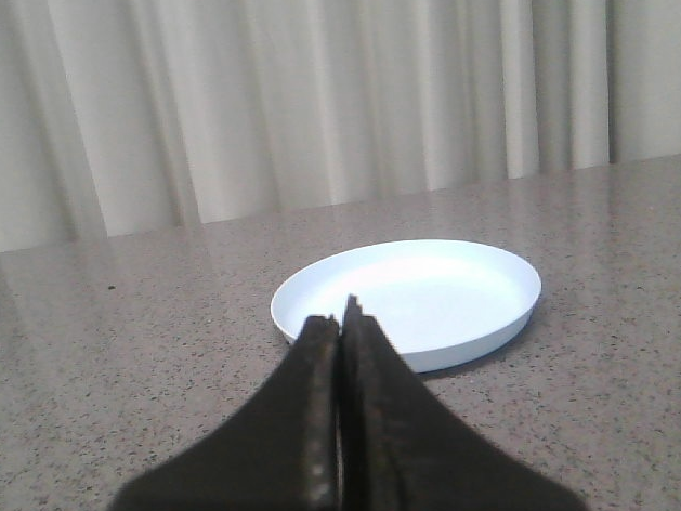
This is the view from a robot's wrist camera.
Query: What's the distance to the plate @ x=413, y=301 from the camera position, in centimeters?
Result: 39.7
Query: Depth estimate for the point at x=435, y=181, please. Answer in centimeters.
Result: 71.8
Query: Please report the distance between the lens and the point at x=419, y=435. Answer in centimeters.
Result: 7.0
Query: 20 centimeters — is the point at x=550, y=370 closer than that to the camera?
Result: no
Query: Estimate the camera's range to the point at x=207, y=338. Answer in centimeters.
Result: 39.4
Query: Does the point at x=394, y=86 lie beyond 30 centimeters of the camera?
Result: yes
